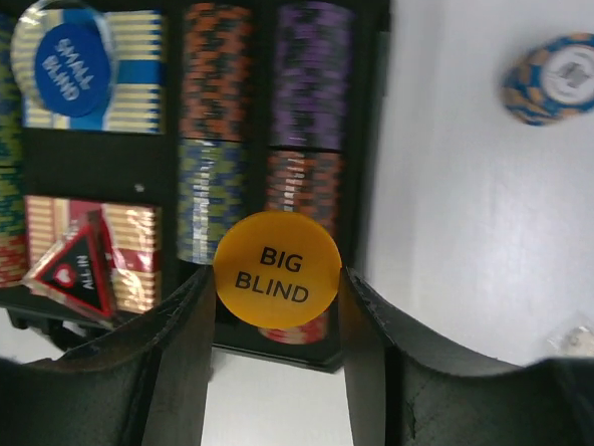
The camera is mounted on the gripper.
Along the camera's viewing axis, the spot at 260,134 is 20.8 cm out.
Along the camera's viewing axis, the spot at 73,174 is 24.0 cm out.
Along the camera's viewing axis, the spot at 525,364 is 24.7 cm out.
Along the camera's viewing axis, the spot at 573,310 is 23.6 cm out.
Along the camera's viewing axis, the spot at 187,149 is 20.5 cm out.
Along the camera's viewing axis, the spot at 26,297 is 26.4 cm out.
